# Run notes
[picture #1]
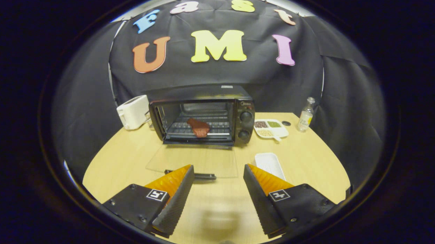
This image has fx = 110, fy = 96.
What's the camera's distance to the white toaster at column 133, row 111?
479 mm.
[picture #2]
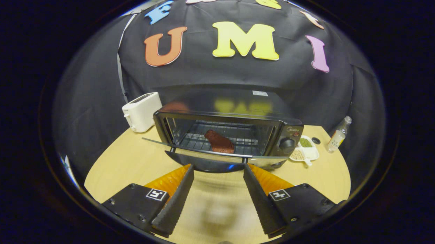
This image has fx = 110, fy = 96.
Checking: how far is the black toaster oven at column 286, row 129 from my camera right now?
191 mm.
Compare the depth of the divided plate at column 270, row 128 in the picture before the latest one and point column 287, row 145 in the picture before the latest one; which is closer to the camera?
Point column 287, row 145 in the picture before the latest one.
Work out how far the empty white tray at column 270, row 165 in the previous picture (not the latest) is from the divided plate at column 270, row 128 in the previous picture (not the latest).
252 mm.
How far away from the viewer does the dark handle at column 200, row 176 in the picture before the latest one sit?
253 mm.
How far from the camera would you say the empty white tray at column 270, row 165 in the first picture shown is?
277 mm.
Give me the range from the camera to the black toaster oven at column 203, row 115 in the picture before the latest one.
549 mm.
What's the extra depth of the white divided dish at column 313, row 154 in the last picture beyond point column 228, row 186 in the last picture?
41 mm.
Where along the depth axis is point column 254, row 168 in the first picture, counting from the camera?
125 mm.
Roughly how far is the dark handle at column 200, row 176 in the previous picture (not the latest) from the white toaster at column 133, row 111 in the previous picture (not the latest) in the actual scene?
526 mm.
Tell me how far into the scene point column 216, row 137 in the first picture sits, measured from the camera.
406 mm.
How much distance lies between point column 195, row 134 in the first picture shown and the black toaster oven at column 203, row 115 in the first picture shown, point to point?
171 mm.
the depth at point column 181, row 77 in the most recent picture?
564 mm.
